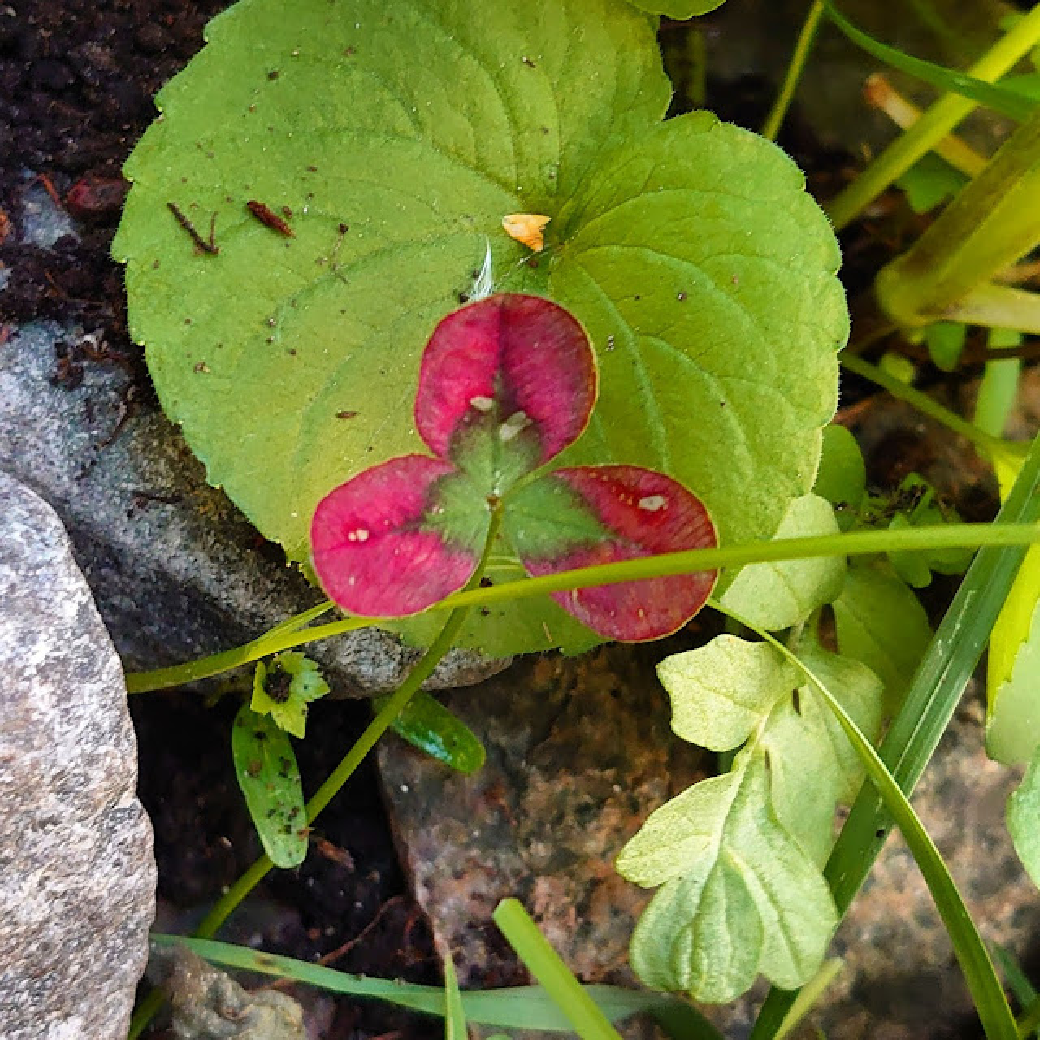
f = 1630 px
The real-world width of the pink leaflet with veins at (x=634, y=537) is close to twelve millimetres.
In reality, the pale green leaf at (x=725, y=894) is fifteen millimetres wide.
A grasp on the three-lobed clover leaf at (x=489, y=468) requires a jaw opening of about twenty-three millimetres.
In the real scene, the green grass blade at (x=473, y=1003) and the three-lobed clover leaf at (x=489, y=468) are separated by fifty-two millimetres, point to point.
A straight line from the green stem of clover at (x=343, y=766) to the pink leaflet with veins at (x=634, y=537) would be thirty-one millimetres long.
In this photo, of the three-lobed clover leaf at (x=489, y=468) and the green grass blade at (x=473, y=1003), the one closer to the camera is the three-lobed clover leaf.
